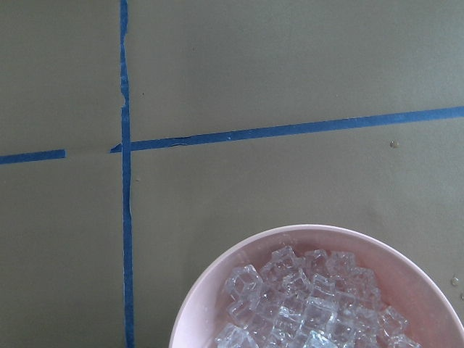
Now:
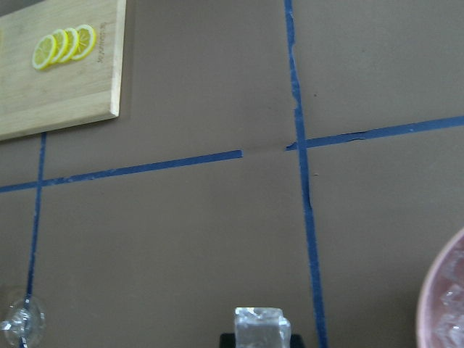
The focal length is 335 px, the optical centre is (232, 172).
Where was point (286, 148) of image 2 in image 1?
[110, 150]
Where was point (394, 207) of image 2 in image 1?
[206, 216]
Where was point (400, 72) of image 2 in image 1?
[225, 76]
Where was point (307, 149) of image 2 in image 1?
[131, 152]
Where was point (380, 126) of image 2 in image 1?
[201, 132]
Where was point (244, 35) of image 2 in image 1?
[76, 17]
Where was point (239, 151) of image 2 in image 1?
[62, 151]
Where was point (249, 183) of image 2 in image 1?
[71, 186]
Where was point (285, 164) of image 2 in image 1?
[108, 168]
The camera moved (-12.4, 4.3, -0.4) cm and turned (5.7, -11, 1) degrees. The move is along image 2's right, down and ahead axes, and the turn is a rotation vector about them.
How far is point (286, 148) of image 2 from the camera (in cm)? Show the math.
In image 1: (110, 150)
Lens distortion: small
With the camera's turn undone = (110, 150) rotated by (-5.7, 11, -1) degrees = (179, 185)
Disparity in x = 179 - 286 = -107 px
Pixels from centre = 179 - 232 = -53 px
Depth = (focal length * move right - pixels from centre * move ahead) / disparity = (335 * (-12.4) - (-53) * (-0.4)) / (-107) = (-4154 - 21.2) / (-107) = -4175.2 / (-107) = 39.0 cm
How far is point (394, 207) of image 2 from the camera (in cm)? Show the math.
In image 1: (206, 216)
Lens distortion: small
With the camera's turn undone = (206, 216) rotated by (-5.7, 11, -1) degrees = (272, 251)
Disparity in x = 272 - 394 = -122 px
Pixels from centre = 272 - 232 = 40 px
Depth = (focal length * move right - pixels from centre * move ahead) / disparity = (335 * (-12.4) - 40 * (-0.4)) / (-122) = (-4154 - (-16)) / (-122) = -4138 / (-122) = 33.9 cm
